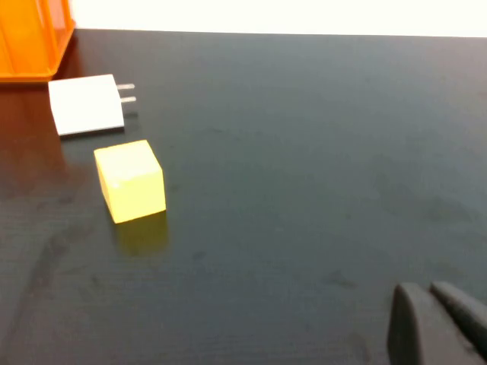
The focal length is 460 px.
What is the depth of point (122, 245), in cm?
29.6
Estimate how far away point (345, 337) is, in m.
0.256
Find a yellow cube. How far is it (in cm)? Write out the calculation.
Pixel: (131, 176)
Edge pixels: (123, 144), (140, 217)
Span in pixels = √((140 - 123)² + (217 - 144)²) = 75 px
Physical span ≈ 5.0 cm
Depth = focal length · physical span / span in pixels = 460 · 5.0 / 75 = 30.7 cm
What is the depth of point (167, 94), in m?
0.442
